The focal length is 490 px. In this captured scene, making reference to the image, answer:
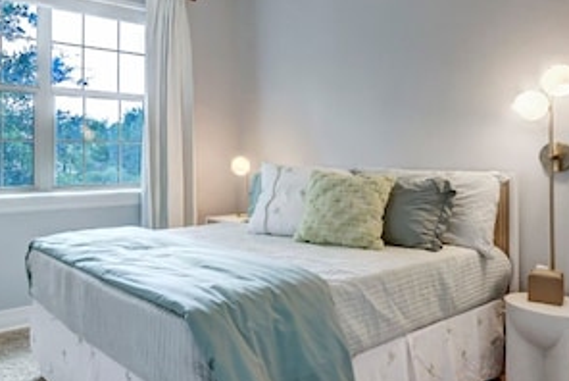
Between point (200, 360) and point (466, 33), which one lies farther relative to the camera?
point (466, 33)

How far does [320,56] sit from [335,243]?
5.60ft

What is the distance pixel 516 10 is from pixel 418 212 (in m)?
1.23

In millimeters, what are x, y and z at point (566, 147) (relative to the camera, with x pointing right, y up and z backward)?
(1354, 228, -2683)

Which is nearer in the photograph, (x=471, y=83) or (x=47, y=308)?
(x=47, y=308)

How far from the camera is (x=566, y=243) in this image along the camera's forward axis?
2.73m

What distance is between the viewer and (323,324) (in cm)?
177

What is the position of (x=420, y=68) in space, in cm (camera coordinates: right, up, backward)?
(82, 78, -323)

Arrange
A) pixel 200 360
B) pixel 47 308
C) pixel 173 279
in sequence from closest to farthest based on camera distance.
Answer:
1. pixel 200 360
2. pixel 173 279
3. pixel 47 308

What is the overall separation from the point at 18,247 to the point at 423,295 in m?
2.48

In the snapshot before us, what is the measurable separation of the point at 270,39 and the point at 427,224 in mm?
2213

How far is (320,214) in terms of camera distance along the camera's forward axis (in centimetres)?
272

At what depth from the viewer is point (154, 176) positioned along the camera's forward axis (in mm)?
3650

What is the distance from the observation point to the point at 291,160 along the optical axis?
4025 mm

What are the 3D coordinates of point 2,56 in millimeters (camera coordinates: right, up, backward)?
(-1892, 895, -3010)

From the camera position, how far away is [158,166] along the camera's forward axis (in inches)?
145

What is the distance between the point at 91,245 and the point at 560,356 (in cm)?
211

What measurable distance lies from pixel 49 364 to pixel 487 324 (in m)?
2.13

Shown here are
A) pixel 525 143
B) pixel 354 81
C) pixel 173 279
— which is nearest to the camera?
pixel 173 279

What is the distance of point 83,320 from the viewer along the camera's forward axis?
1891 millimetres

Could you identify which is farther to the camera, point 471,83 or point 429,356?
point 471,83

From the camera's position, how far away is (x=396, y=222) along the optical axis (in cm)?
269

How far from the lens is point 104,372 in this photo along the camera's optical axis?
1.80 m
